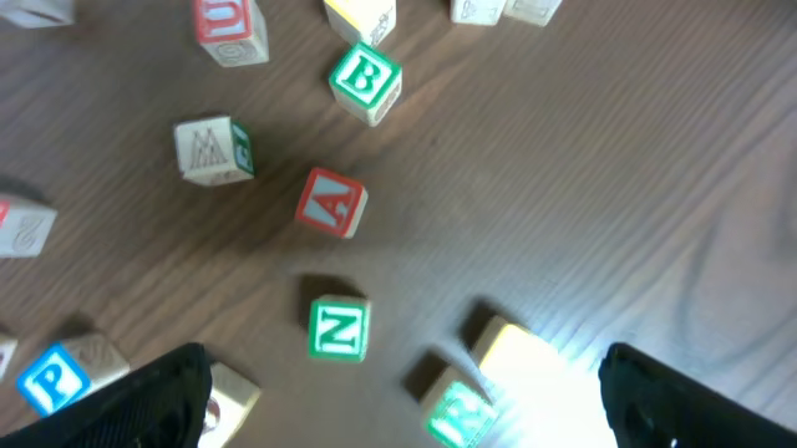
Q: How far is the blue block seen at x=54, y=383 from the end of the gripper fingers?
A: roughly 0.218 m
Q: Should the end effector go left or right so it's aligned with the soccer-ball block seen at x=81, y=365?
A: left
Q: What is the full left/right, up/down, forward/back move of the jaws toward the cube seen at x=228, y=26?
A: left: 0.095 m, up: 0.073 m, forward: 0.176 m
Q: remaining fingertip advance to the soccer-ball block seen at x=81, y=365?
A: roughly 0.085 m
